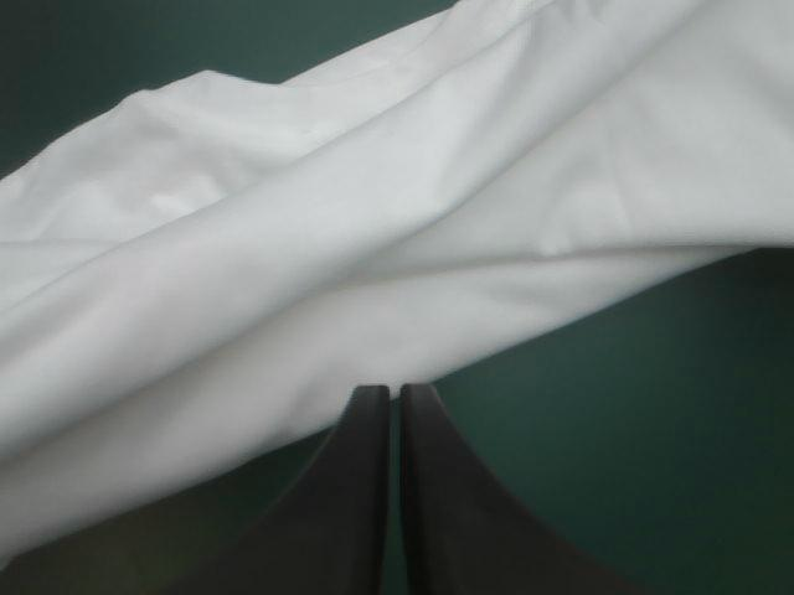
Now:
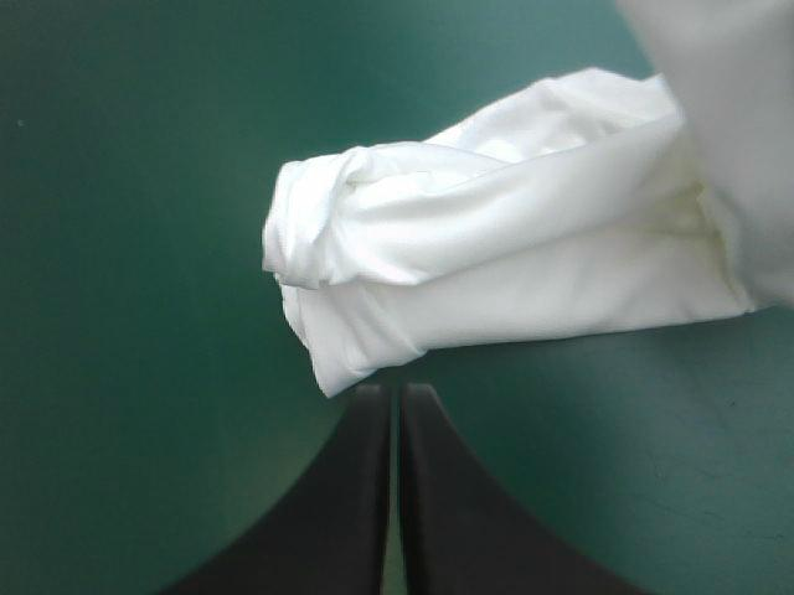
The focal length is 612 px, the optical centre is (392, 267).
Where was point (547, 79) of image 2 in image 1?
[142, 93]
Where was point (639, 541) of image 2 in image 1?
out of view
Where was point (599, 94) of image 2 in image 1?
[221, 110]
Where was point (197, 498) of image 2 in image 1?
out of view
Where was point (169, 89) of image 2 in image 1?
out of view
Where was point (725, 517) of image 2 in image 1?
out of view
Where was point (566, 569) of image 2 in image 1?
on the gripper
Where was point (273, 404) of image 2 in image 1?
out of view
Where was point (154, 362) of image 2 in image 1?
out of view
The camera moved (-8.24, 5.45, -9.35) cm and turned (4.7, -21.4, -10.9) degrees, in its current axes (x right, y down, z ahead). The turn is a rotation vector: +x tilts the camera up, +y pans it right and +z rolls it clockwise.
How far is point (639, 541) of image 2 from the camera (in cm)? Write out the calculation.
Match in image 1: out of view, so can't triangulate
Depth by eye ≈ 32.6 cm
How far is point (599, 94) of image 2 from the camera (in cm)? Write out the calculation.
Match in image 1: (221, 110)
Lens distortion: small
Without the rotation = (221, 110) rotated by (-4.7, 21.4, 10.9) degrees = (480, 159)
Shift in x = 480 - 599 = -119 px
Pixels from centre = 480 - 392 = 88 px
Depth = (focal length · move right - pixels from centre · move ahead) / shift = (612 · (-8.24) - 88 · (-9.35)) / (-119) = (-5042.88 - (-822.8)) / (-119) = -4220.08 / (-119) = 35.5 cm
